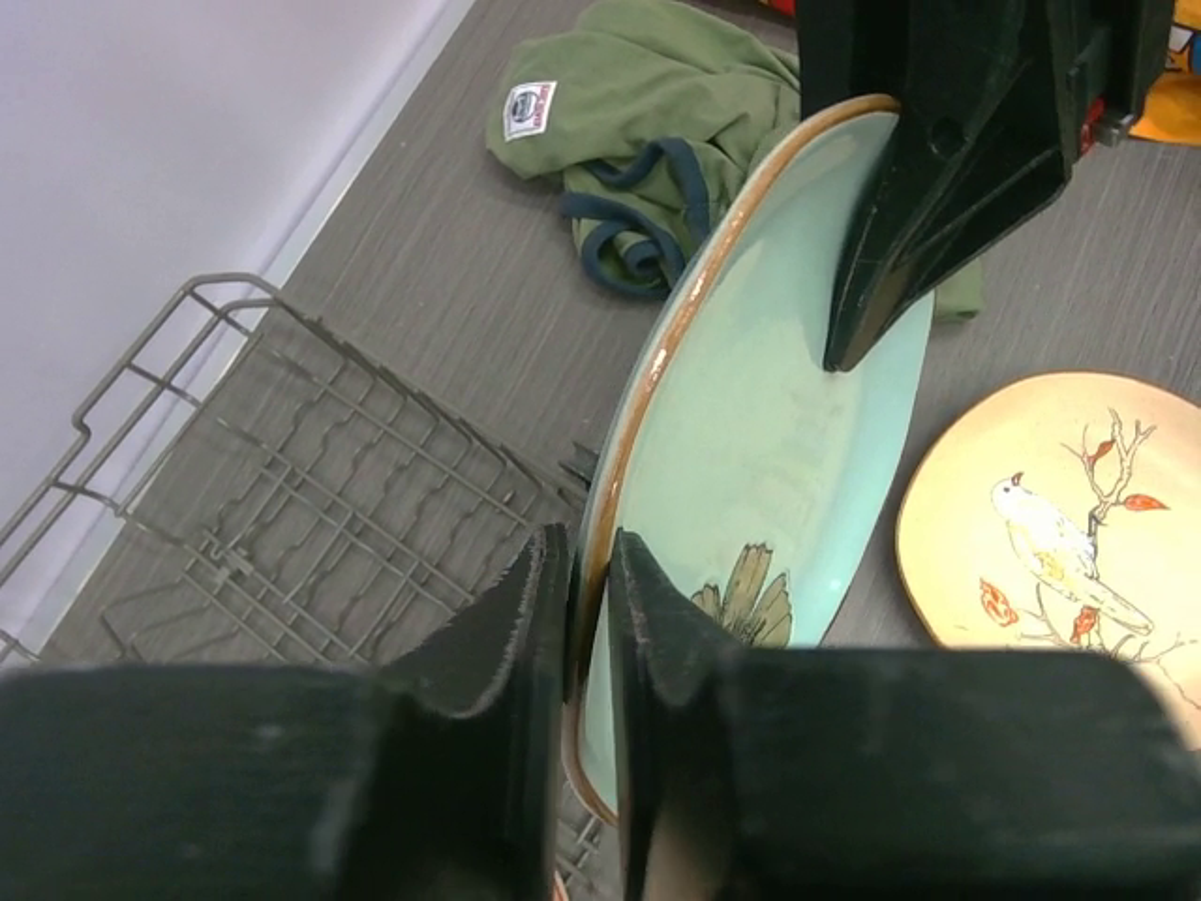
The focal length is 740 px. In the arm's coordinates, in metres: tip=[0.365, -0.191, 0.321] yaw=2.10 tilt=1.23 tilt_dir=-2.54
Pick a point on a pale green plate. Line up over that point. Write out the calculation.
Pale green plate: at (747, 460)
Going straight down, the gripper lands at: (693, 656)
Error right in the picture ~ 0.035 m
Error up in the picture ~ 0.035 m
Picture right, in the arm's axes = (cos(yaw), sin(yaw)) = (cos(2.10), sin(2.10)) = (-0.505, 0.863)
Picture up, in the arm's axes = (-sin(yaw), cos(yaw)) = (-0.863, -0.505)
Move = error right * picture right + error up * picture up = 0.035 * (-0.505, 0.863) + 0.035 * (-0.863, -0.505) = (-0.048, 0.013) m
Target = tip + move = (0.365, -0.191) + (-0.048, 0.013) = (0.317, -0.178) m
Length of the move = sqrt((-0.048)**2 + 0.013**2) = 0.050 m
Lined up already (within 0.02 m)? 0.050 >= 0.02, so no
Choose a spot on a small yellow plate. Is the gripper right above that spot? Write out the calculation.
Small yellow plate: at (1048, 530)
Going straight down, the gripper lands at: (693, 656)
Error right in the picture ~ 0.201 m
Error up in the picture ~ 0.064 m
Picture right, in the arm's axes = (cos(yaw), sin(yaw)) = (cos(2.10), sin(2.10)) = (-0.505, 0.863)
Picture up, in the arm's axes = (-sin(yaw), cos(yaw)) = (-0.863, -0.505)
Move = error right * picture right + error up * picture up = 0.201 * (-0.505, 0.863) + 0.064 * (-0.863, -0.505) = (-0.157, 0.141) m
Target = tip + move = (0.365, -0.191) + (-0.157, 0.141) = (0.208, -0.050) m
Length of the move = sqrt((-0.157)**2 + 0.141**2) = 0.211 m
Lined up (within 0.02 m)? 0.211 >= 0.02, so no
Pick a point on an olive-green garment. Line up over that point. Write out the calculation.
Olive-green garment: at (648, 107)
Going straight down, the gripper lands at: (693, 656)
Error right in the picture ~ -0.009 m
Error up in the picture ~ 0.335 m
Picture right, in the arm's axes = (cos(yaw), sin(yaw)) = (cos(2.10), sin(2.10)) = (-0.505, 0.863)
Picture up, in the arm's axes = (-sin(yaw), cos(yaw)) = (-0.863, -0.505)
Move = error right * picture right + error up * picture up = -0.009 * (-0.505, 0.863) + 0.335 * (-0.863, -0.505) = (-0.285, -0.177) m
Target = tip + move = (0.365, -0.191) + (-0.285, -0.177) = (0.080, -0.368) m
Length of the move = sqrt((-0.285)**2 + (-0.177)**2) = 0.335 m
Lined up already (within 0.02 m)? 0.335 >= 0.02, so no
